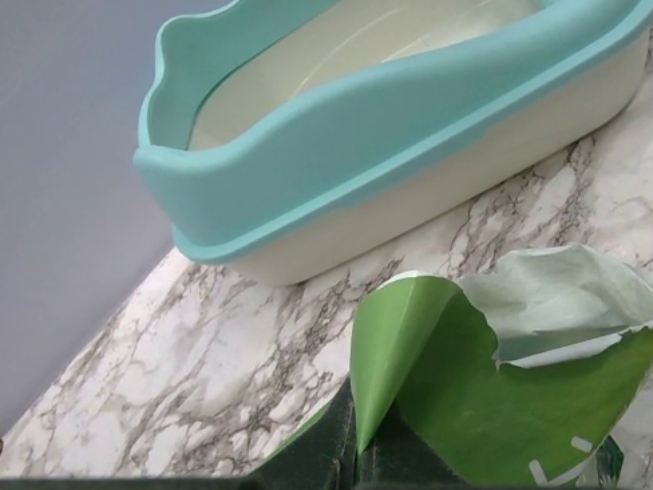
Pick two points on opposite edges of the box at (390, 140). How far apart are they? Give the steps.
Physical size ≈ 37.9 cm
Edges: (138, 140), (573, 140)
Size in the image = 573 - 138 = 435 px
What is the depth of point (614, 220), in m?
0.40
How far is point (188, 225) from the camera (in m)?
0.45
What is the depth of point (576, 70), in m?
0.36
